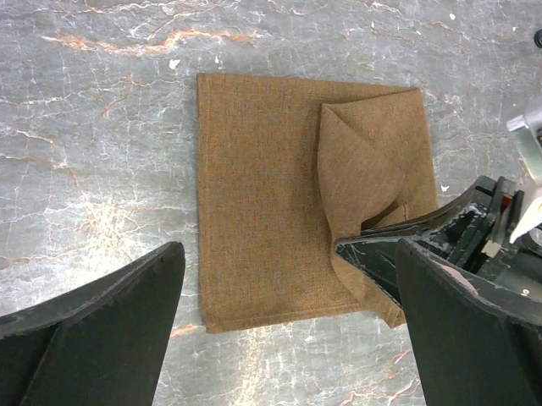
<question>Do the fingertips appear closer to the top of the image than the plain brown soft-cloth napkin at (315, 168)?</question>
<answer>No.</answer>
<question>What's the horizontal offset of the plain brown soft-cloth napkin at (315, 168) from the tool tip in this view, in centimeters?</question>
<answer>2.5 cm right.</answer>
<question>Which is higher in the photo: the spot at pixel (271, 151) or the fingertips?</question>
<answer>The spot at pixel (271, 151) is higher in the photo.</answer>
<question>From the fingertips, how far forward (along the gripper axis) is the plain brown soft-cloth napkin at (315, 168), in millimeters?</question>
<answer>Roughly 178 mm ahead of the tips.</answer>
